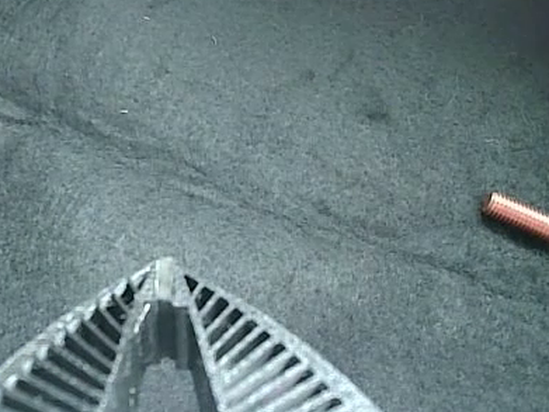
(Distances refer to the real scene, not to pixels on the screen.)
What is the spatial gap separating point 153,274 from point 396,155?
130 mm

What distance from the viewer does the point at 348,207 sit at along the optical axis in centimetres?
21.5

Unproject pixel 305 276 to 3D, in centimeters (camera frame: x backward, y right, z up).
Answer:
(-19.9, 0.9, -2.2)

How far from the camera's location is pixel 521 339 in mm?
211

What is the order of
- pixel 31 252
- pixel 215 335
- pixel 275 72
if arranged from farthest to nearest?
pixel 275 72
pixel 31 252
pixel 215 335

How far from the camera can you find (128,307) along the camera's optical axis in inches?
4.55

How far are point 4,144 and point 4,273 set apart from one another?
42 millimetres

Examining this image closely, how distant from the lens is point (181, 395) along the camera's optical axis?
0.17m

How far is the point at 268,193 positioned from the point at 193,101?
0.137 ft

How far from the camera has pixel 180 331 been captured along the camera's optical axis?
11.8 cm

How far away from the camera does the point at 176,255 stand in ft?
0.62

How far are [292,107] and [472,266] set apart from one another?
8.1 cm

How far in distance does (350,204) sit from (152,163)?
67 millimetres

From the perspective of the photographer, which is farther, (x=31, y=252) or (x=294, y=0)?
(x=294, y=0)

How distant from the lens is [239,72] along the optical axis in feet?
0.75

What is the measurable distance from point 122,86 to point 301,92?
0.06m

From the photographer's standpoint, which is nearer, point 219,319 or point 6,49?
point 219,319

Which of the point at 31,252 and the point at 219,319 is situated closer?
the point at 219,319

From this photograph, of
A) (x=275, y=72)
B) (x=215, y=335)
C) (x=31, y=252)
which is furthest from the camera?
(x=275, y=72)

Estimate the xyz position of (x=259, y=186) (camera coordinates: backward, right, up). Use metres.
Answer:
(-0.209, -0.005, 0.006)

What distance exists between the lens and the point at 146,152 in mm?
202

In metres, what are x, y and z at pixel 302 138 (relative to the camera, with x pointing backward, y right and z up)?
(-0.223, 0.010, 0.024)

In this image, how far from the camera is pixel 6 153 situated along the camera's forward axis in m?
0.19
